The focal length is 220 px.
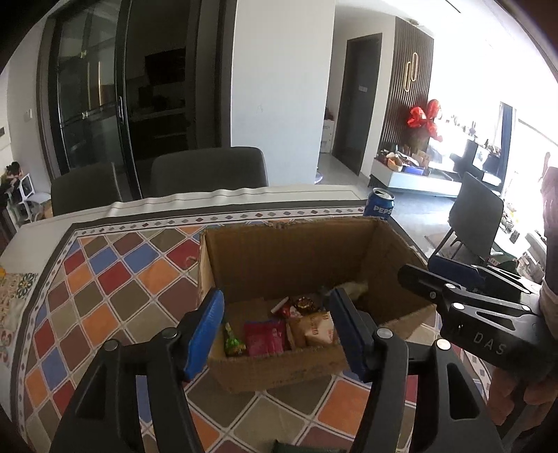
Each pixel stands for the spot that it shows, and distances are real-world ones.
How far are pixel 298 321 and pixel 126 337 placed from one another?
0.862 ft

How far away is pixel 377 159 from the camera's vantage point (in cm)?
216.1

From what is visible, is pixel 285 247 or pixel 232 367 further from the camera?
pixel 285 247

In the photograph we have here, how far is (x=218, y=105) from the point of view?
107.1 cm

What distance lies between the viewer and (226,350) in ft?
0.800

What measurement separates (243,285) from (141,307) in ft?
0.609

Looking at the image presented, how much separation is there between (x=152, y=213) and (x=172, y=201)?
0.072 m

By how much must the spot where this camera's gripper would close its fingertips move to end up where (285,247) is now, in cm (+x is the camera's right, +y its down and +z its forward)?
(1.2, -2.2, 12.6)

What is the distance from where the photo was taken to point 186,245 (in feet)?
1.360

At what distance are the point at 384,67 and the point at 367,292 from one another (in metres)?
2.668

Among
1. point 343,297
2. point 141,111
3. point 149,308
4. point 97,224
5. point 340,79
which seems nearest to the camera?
point 343,297

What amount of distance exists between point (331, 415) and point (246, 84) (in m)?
1.369

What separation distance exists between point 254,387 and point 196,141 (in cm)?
155.2

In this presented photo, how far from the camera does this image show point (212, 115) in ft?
3.893

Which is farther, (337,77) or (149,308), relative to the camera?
(337,77)

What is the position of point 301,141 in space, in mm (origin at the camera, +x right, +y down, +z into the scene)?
(167, -624, 1298)

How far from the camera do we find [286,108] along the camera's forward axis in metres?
1.132

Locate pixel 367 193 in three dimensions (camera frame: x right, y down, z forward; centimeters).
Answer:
(105.7, -50.4, 228.9)

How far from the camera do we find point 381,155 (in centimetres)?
211.9

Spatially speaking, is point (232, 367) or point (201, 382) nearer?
point (232, 367)

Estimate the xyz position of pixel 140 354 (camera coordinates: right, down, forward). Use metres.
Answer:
(-0.054, 0.047, 0.063)

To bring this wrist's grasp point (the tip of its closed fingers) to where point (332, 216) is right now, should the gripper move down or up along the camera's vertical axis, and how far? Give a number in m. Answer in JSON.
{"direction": "up", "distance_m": 0.088}

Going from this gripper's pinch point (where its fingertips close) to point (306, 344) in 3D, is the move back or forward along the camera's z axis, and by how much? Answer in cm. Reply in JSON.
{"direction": "forward", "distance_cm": 10.1}

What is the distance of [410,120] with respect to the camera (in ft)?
6.141

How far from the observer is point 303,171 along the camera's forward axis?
1.445 m

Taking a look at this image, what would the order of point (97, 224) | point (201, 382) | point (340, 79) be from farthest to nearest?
1. point (340, 79)
2. point (97, 224)
3. point (201, 382)

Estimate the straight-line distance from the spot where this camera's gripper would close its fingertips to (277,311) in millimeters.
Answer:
179
